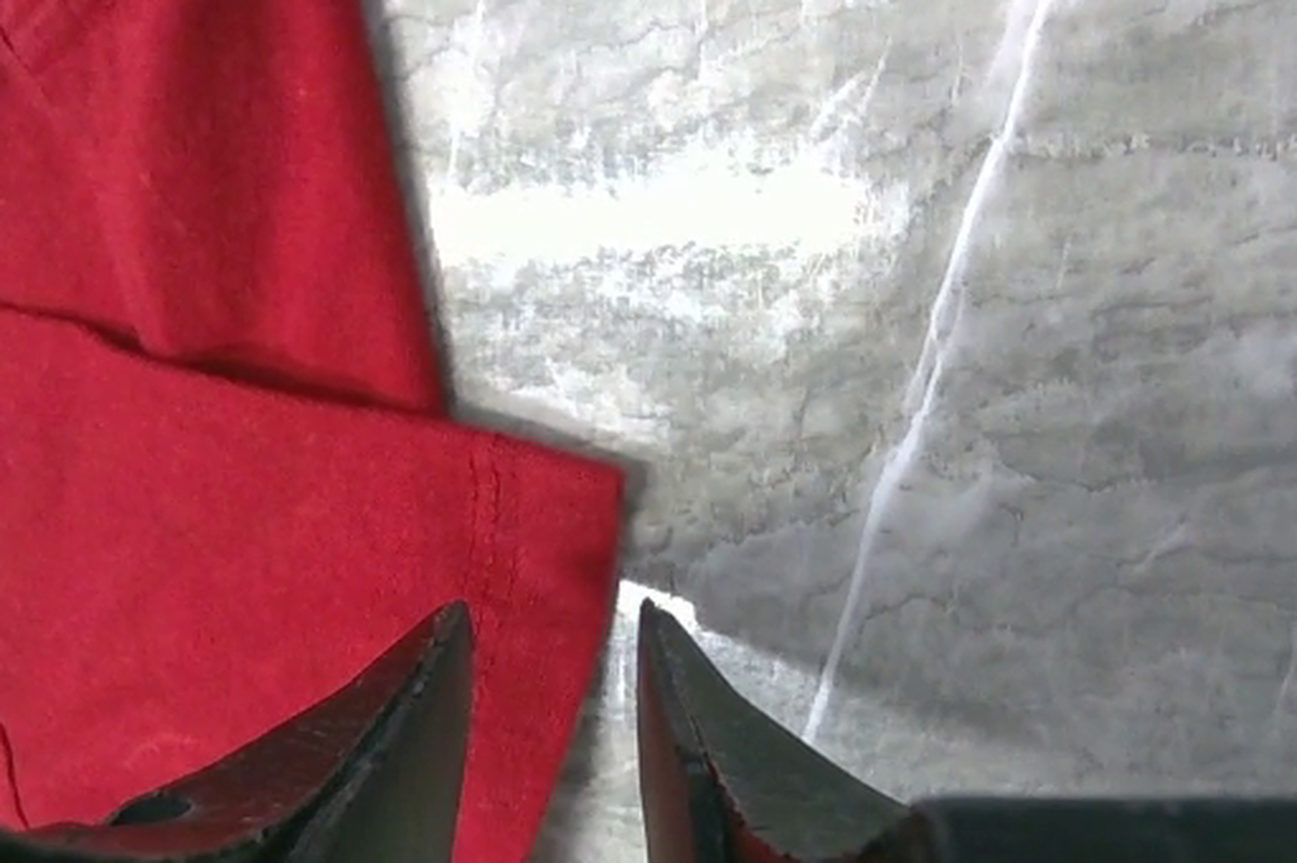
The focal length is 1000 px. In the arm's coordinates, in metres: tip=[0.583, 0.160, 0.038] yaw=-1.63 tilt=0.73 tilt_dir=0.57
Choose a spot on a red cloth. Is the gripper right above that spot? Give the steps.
Red cloth: at (118, 475)
Where the gripper would land: (595, 598)
Error right in the image ≈ -0.101 m
Error up in the image ≈ 0.010 m
Image right, in the arm's axes = (cos(yaw), sin(yaw)) = (cos(-1.63), sin(-1.63)) = (-0.059, -0.998)
Image up, in the arm's axes = (-sin(yaw), cos(yaw)) = (0.998, -0.059)
Move = error right * image right + error up * image up = -0.101 * (-0.059, -0.998) + 0.010 * (0.998, -0.059) = (0.016, 0.100) m
New position = tip + move = (0.583, 0.160) + (0.016, 0.100) = (0.599, 0.260) m
Length of the move = sqrt(0.016^2 + 0.100^2) = 0.101 m
Lined up (within 0.02 m)? 0.101 >= 0.02, so no
